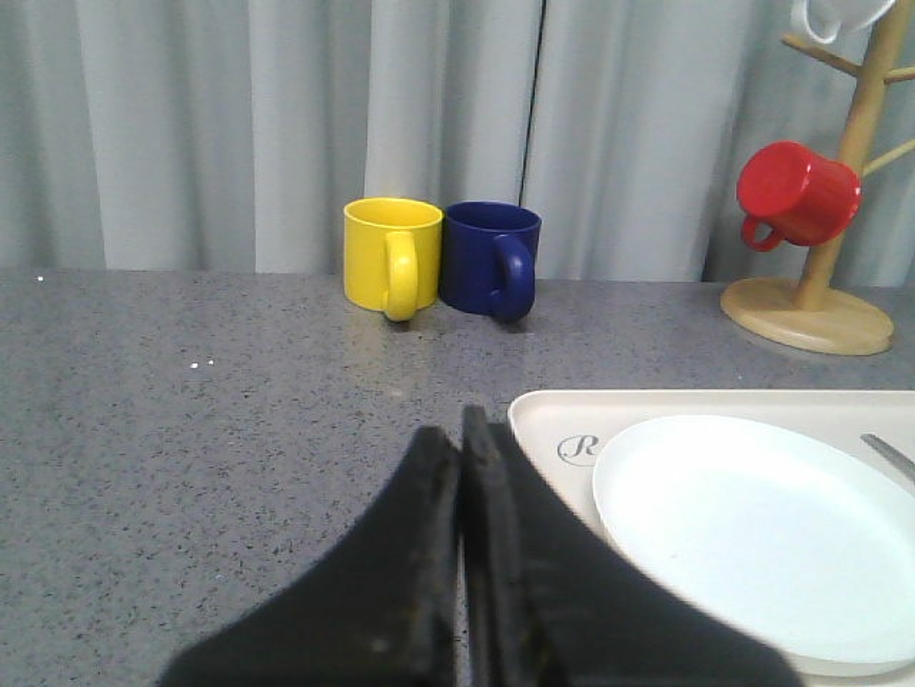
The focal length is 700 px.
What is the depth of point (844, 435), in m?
0.482
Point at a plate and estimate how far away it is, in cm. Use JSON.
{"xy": [761, 523], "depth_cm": 39.4}
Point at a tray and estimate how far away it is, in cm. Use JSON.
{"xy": [561, 428], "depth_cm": 46.9}
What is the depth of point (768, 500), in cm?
41.2
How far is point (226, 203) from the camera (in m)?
0.680
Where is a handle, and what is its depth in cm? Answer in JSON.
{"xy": [512, 301], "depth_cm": 58.0}
